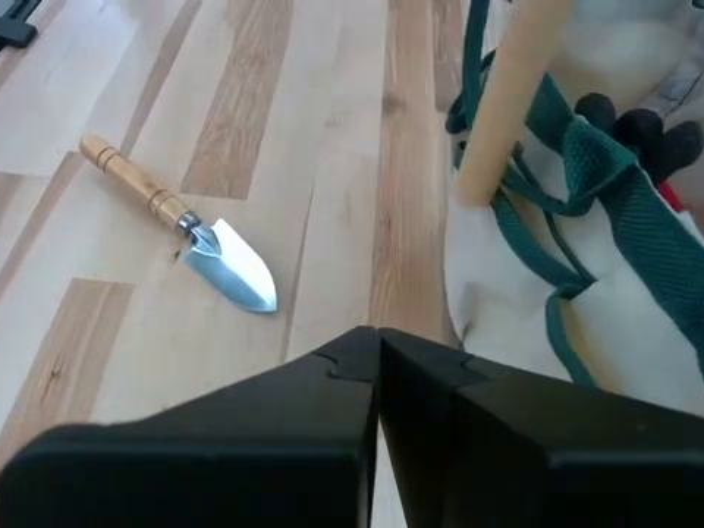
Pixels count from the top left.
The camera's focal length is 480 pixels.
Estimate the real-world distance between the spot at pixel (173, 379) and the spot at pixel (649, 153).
9.8 inches
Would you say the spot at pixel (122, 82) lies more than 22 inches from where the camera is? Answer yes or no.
no
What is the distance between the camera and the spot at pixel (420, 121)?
15.0 inches
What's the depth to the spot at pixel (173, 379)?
9.8 inches
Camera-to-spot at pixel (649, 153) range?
8.1 inches
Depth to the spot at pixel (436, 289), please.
11.6 inches
